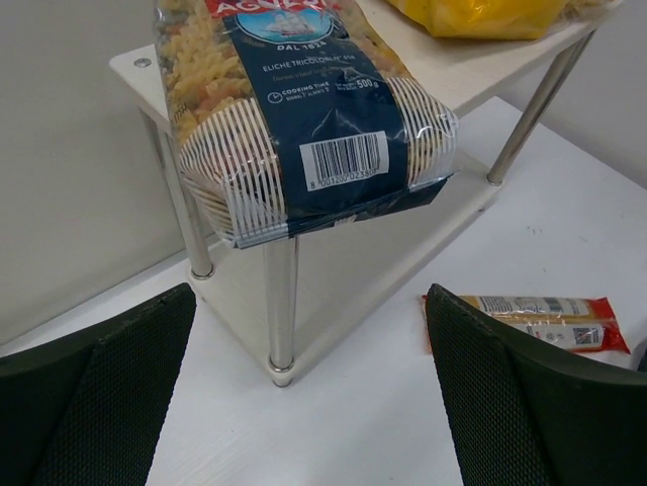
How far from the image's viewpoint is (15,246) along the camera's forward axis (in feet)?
1.47

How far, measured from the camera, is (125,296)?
0.56 metres

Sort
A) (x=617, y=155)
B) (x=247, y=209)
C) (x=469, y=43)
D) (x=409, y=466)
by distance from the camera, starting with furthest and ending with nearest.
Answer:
(x=617, y=155) > (x=409, y=466) > (x=469, y=43) > (x=247, y=209)

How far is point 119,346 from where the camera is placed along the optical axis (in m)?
0.10

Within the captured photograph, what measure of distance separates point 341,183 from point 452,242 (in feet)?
1.75

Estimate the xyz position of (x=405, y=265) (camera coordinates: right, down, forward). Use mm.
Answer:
(113, 26, 548)

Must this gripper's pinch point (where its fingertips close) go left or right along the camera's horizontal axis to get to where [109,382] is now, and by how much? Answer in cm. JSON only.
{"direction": "left", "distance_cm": 4.5}

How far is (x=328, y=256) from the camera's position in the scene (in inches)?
21.58

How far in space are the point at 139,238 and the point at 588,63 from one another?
2.956 ft

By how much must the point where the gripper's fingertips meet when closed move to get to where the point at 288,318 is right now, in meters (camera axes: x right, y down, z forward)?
(-0.025, 0.047, 0.203)

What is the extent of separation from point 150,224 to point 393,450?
0.43 metres

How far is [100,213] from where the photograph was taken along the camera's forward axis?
1.616ft

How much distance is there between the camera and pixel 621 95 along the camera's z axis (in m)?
0.77

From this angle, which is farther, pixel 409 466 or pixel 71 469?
pixel 409 466

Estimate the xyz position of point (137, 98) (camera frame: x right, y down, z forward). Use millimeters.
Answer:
(-128, -102, 271)

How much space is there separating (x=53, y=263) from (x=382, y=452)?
1.532 feet

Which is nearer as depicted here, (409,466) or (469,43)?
(469,43)

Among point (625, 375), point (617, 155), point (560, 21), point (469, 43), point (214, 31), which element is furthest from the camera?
point (617, 155)

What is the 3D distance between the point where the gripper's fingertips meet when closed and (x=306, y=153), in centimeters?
5.9

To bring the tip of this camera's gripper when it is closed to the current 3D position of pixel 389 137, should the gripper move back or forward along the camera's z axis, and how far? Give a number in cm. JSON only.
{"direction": "forward", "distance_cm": 2.9}

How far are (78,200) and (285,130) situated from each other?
39.9 cm

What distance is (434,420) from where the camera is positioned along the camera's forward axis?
19.44 inches

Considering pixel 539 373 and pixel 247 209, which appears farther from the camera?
pixel 247 209

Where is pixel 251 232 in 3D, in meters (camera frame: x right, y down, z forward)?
(-0.032, -0.006, 0.174)

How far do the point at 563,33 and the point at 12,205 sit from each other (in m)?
0.58

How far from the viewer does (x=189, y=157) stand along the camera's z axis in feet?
0.57

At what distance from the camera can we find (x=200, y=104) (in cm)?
18.1
